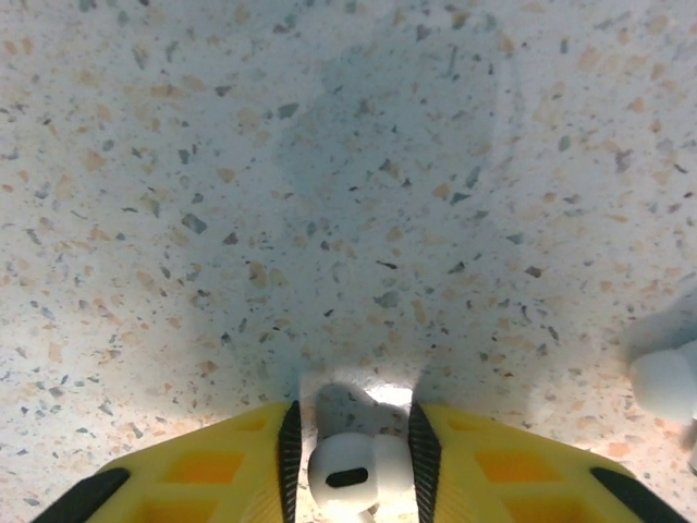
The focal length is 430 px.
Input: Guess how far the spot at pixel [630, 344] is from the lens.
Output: 0.081 metres
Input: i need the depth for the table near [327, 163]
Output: 0.076 metres
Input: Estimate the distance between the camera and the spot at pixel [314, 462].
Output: 0.086 metres
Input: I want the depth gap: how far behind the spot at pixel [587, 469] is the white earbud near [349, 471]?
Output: 0.021 metres
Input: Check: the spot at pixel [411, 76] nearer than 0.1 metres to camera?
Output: yes
